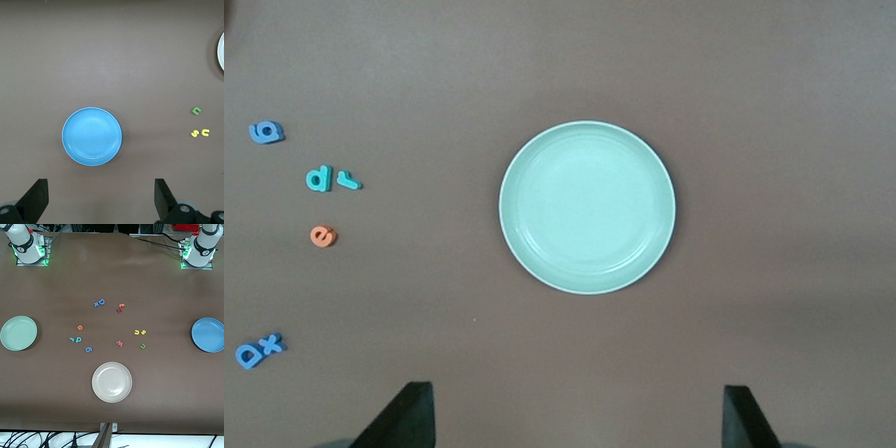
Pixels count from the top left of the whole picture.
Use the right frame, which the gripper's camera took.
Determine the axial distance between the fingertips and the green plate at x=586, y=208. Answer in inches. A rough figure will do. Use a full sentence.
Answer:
The along-axis distance from the fingertips to the green plate at x=586, y=208 works out to 16 inches.
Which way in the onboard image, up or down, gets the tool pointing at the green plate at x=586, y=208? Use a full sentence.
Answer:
Pointing the TCP at the green plate at x=586, y=208 means moving it in the image up.
